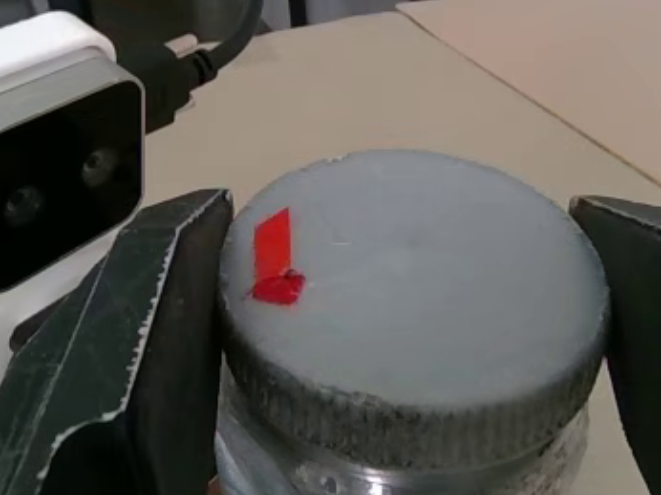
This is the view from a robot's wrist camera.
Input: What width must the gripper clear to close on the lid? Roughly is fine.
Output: 0.04 meters
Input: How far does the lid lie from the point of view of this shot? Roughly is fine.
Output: 0.09 meters
